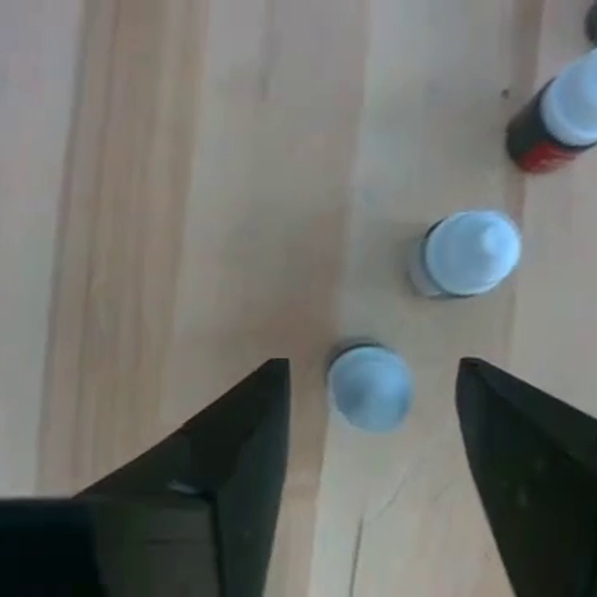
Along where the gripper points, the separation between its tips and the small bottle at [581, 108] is 19 mm.
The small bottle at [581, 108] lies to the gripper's right.
